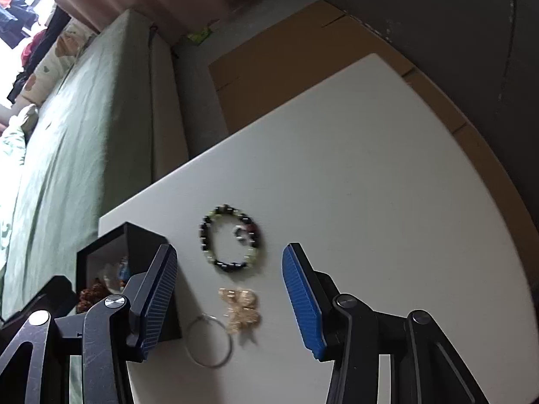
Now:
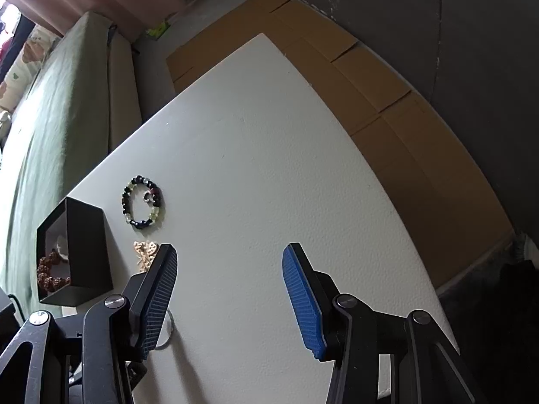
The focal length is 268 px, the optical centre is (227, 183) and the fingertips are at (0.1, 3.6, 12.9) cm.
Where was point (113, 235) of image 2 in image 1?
[184, 273]
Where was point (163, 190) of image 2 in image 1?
[263, 227]
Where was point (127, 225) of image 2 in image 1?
[207, 265]
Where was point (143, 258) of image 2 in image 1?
[234, 309]
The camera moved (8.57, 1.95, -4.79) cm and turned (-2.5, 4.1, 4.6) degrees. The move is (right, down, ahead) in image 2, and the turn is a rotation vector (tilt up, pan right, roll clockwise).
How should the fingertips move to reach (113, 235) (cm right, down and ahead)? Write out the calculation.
Match in image 1: (184, 273)
Lens distortion: too large to triangulate
Estimated depth: about 30.2 cm
Right of the camera: about -14.0 cm
Down from the camera: about 6.3 cm
Offset = (right, down, depth) - fingertips = (-14.0, 6.3, 30.2) - (0.1, 3.6, 12.9) = (-14.1, 2.7, 17.3) cm
Between the fingers? no
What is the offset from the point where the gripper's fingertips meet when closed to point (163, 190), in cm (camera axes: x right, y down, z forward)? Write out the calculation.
Match in image 1: (263, 227)
Lens distortion: small
With the camera's turn undone = (263, 227) rotated by (2.5, -4.1, -4.6) degrees = (246, 213)
Disparity in x = 246 - 163 = 83 px
Pixels from centre = 246 - 227 = 19 px
Depth = (focal length * move right - pixels from centre * move ahead) / disparity = (268 * 8.57 - 19 * (-4.79)) / 83 = (2296.76 - (-91.01)) / 83 = 2387.77 / 83 = 28.8 cm
Right of the camera = (x - centre x) * depth / focal length = (163 - 227) * 28.8 / 268 = -6.9 cm
Down from the camera = (y - centre y) * depth / focal length = (190 - 183) * 28.8 / 268 = 0.8 cm
Offset = (right, down, depth) - fingertips = (-6.9, 0.8, 28.8) - (0.1, 3.6, 12.9) = (-7.0, -2.8, 15.9) cm
Between the fingers? no
